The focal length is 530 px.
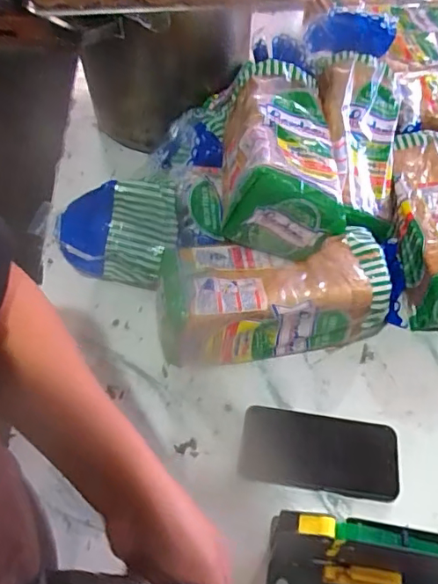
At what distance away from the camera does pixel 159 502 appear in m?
0.378

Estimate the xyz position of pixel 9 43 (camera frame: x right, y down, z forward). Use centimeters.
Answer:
(-100.1, -118.4, 243.7)

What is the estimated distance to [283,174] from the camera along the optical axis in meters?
0.554

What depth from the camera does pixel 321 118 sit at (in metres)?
0.685

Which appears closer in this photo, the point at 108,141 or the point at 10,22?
the point at 108,141

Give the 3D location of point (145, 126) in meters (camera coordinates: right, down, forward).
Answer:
(-0.121, -0.274, 0.850)

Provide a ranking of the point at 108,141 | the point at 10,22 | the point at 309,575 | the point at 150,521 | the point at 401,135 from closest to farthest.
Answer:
the point at 150,521, the point at 309,575, the point at 401,135, the point at 108,141, the point at 10,22

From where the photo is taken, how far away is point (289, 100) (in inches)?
27.04

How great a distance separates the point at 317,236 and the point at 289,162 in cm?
9.1

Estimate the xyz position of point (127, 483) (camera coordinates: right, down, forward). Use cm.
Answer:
(-6.4, 13.3, 38.2)

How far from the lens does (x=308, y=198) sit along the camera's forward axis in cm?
56.4

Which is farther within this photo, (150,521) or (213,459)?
(213,459)

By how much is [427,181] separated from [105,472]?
55.9 centimetres

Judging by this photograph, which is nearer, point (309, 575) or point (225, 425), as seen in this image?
point (309, 575)

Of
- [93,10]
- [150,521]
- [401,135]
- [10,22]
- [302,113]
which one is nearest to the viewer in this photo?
[150,521]

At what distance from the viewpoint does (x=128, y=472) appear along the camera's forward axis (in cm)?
38.3

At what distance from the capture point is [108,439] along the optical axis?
15.22 inches

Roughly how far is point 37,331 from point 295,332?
31.8 centimetres

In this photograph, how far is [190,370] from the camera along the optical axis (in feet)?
2.096

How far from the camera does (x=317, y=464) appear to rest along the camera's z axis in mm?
584

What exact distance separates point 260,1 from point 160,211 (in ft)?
0.915

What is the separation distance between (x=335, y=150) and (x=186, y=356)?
1.048 ft

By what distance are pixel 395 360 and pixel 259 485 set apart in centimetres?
22.8
